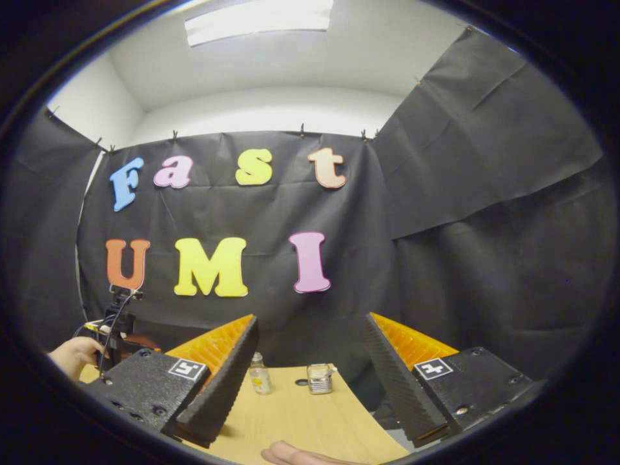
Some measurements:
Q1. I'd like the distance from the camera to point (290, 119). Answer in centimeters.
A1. 147.3cm

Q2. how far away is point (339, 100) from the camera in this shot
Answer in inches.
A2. 70.7in

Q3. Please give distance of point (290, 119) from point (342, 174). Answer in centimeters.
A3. 85.0cm

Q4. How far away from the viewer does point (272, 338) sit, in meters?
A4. 0.822m

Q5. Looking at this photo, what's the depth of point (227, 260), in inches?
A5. 35.2in

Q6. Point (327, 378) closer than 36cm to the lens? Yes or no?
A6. No

